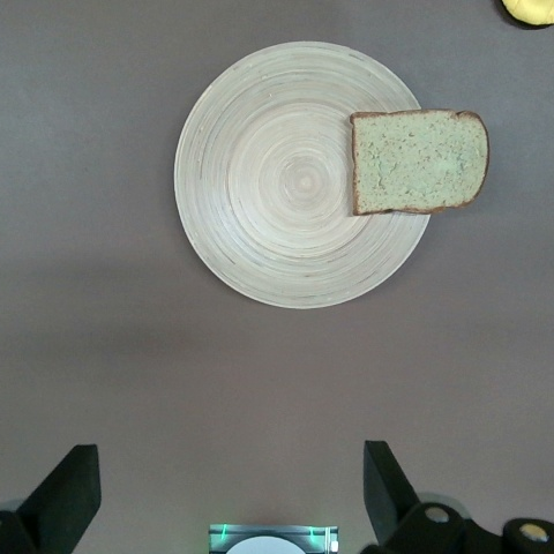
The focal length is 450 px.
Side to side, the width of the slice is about 14.1 centimetres.
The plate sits 54.9 centimetres from the camera.
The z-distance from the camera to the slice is 48.9 centimetres.
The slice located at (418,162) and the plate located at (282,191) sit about 16.0 centimetres from each other.
